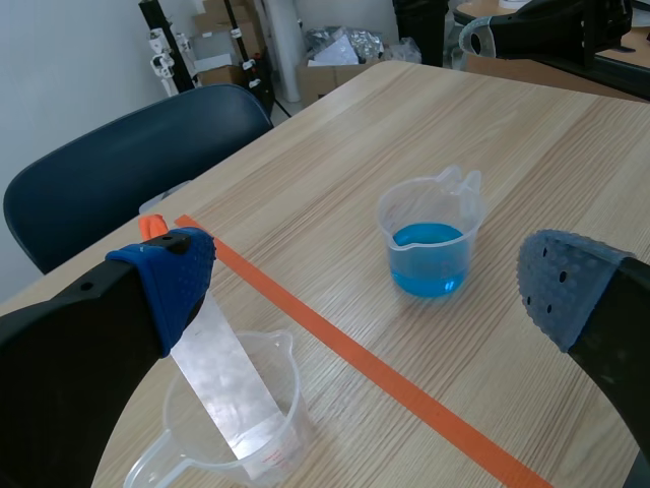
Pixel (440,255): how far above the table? approx. 6.0 centimetres
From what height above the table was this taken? approx. 31.9 centimetres
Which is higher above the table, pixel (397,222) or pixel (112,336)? pixel (112,336)
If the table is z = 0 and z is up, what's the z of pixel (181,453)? approx. 7.8 centimetres
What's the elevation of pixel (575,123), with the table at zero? approx. 0.0 centimetres
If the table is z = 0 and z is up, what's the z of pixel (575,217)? approx. 0.0 centimetres
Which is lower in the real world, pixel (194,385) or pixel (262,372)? pixel (262,372)
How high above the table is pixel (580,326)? approx. 23.3 centimetres
